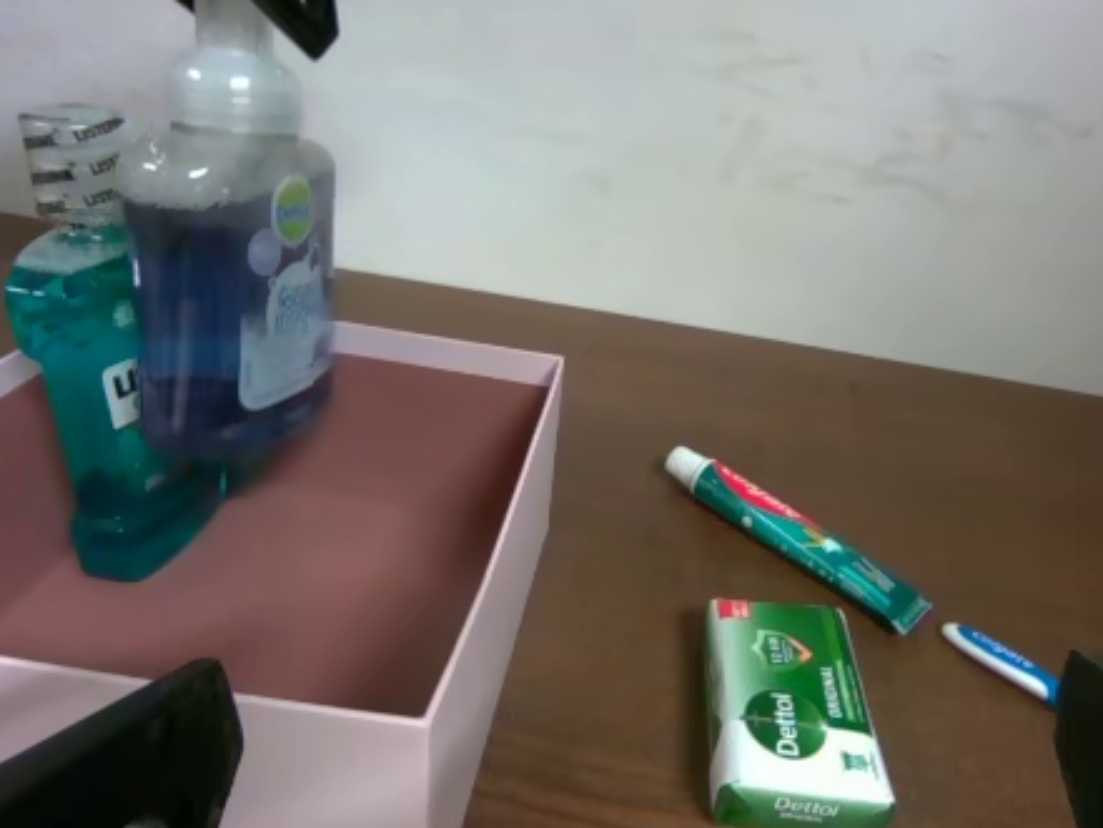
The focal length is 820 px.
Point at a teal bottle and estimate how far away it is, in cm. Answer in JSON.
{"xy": [86, 410], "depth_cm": 28.2}
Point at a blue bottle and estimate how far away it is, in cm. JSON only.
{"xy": [221, 287], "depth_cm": 25.5}
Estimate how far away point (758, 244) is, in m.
0.594
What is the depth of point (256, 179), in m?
0.250
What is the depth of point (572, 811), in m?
0.265
